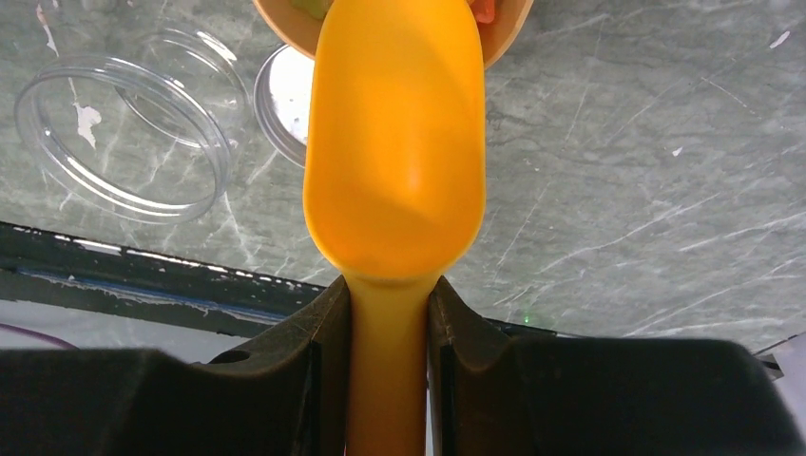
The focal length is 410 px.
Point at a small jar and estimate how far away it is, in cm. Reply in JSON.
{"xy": [132, 114], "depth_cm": 23.6}
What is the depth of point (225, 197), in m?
0.28
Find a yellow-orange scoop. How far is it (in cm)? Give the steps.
Pixel: (393, 197)
Edge pixels: (308, 228), (477, 228)
Size in the image = 477 - 308 = 169 px
Physical size ≈ 5.1 cm
Distance from the camera = focal length × physical size / size in the image = 410 × 5.1 / 169 = 12.4 cm
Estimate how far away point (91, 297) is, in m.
0.38
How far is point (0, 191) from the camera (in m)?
0.29
